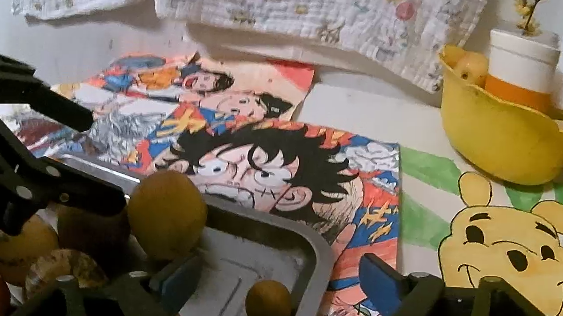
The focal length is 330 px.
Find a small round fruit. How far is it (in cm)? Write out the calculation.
Pixel: (268, 302)
Endpoints: (245, 304), (291, 304)
Apparent size = 291 - 245 = 46 px
Actual size ≈ 2.5 cm
Depth = focal length * actual size / apparent size = 330 * 2.5 / 46 = 17.9 cm
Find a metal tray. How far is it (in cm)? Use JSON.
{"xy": [310, 242], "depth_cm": 22.0}
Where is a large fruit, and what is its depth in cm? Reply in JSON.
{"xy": [166, 215], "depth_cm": 19.4}
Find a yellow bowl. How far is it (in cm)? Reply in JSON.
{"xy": [505, 140], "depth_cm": 26.2}
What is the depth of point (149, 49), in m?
0.548
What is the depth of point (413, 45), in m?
0.383
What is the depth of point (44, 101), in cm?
18.3
